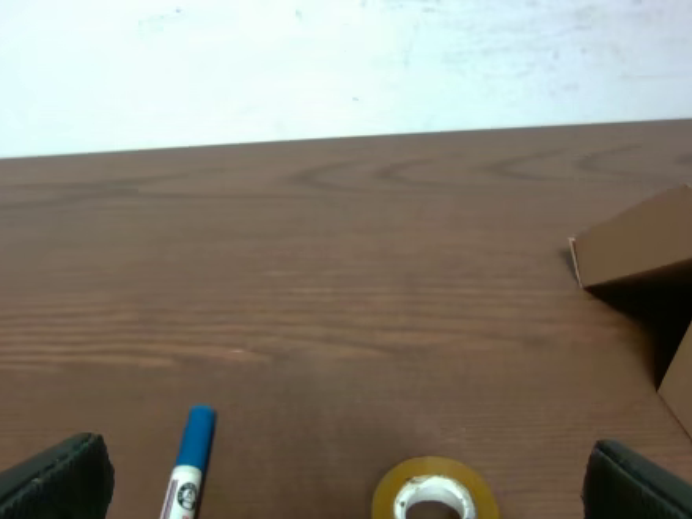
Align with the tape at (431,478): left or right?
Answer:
From what I can see, right.
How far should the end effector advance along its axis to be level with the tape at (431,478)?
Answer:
Close to 0.10 metres.
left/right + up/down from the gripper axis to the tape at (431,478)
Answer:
It's 0.04 metres to the right and 0.11 metres down in the gripper's frame.
